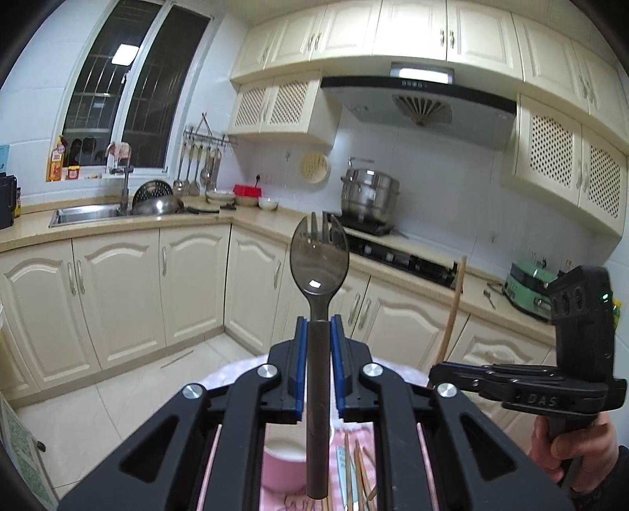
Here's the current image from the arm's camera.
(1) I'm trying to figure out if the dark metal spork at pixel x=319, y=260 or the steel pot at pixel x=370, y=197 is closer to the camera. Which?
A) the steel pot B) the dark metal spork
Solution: B) the dark metal spork
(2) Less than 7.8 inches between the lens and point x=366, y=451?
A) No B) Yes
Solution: A) No
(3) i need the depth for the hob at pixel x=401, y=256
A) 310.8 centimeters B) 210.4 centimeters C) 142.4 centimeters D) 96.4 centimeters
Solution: D) 96.4 centimeters
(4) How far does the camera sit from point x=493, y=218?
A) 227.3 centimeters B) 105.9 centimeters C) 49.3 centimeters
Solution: B) 105.9 centimeters
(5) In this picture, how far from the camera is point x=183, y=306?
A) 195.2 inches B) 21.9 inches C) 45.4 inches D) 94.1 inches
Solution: C) 45.4 inches
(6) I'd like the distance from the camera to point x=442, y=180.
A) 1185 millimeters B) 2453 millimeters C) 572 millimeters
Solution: A) 1185 millimeters
